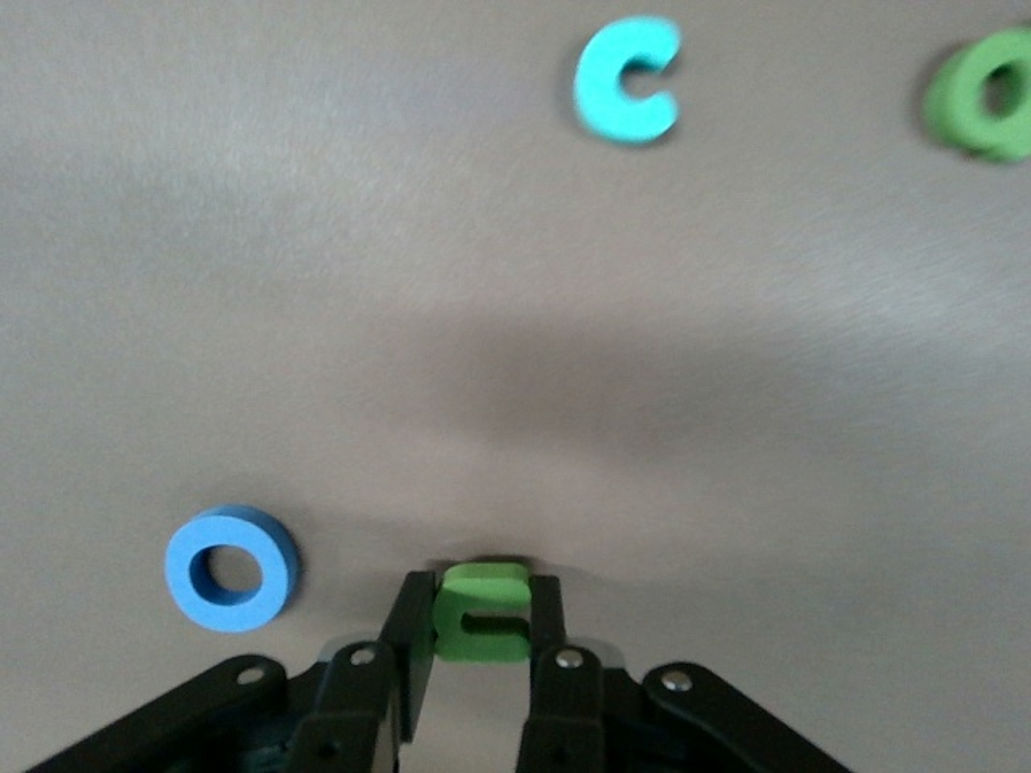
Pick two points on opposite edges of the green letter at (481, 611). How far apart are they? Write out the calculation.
Physical size: about 2.4 cm
Opposite edges: (481, 562), (481, 662)
Size in the image = 662 - 562 = 100 px
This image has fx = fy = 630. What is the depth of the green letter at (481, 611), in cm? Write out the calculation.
Depth = focal length * physical size / size in the image = 630 * 2.4 / 100 = 15.1 cm
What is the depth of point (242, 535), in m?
0.158
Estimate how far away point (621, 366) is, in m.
0.155
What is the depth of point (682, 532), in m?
0.163
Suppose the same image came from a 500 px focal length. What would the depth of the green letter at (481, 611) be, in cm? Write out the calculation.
Depth = focal length * physical size / size in the image = 500 * 2.4 / 100 = 12.0 cm
